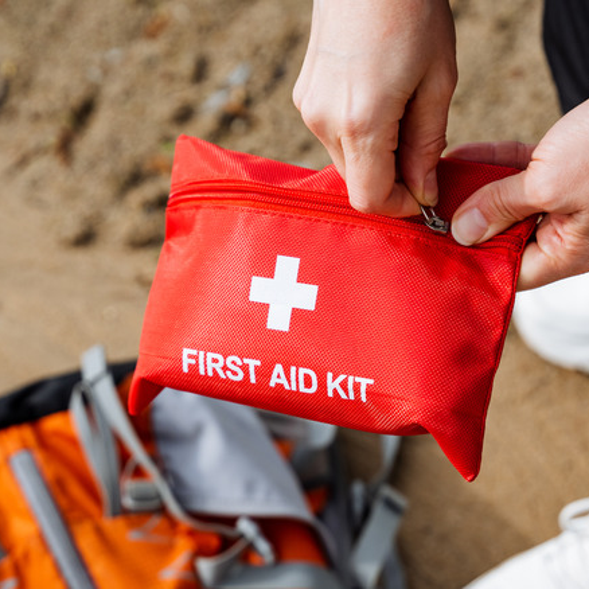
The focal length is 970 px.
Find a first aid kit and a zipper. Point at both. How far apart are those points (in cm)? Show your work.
First aid kit: pixel (327, 299), depth ≈ 50.0 cm
Zipper: pixel (322, 205), depth ≈ 51.3 cm
Offset in the image plane ≈ 5.0 cm
Depth offset = 51.3 - 50.0 = 1.3 cm
Total distance = √(offset in the image plane² + depth offset²) = √(5.0² + 1.3²) = 5.2 cm
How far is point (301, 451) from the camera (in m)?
0.83
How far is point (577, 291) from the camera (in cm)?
88.4
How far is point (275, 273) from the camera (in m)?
0.51
